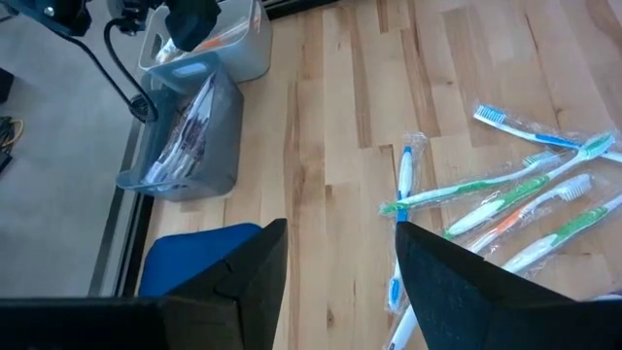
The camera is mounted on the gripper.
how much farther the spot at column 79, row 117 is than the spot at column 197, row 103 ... 1626 mm
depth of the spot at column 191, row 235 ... 428 mm
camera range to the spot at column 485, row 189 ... 332 mm
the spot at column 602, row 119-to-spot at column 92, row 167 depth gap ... 1530 mm
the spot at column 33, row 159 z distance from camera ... 2065 mm
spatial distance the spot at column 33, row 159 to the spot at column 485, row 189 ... 2680 mm
